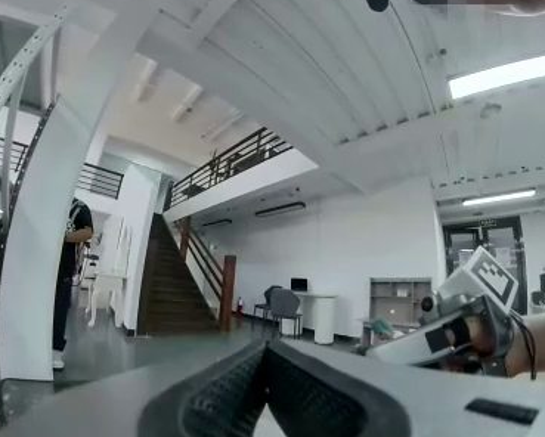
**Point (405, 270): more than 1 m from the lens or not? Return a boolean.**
true

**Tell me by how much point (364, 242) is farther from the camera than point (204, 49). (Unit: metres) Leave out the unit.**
2.07

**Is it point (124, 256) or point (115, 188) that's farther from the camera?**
point (115, 188)

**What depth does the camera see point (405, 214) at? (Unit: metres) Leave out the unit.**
3.19

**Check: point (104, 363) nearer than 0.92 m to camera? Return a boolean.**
false

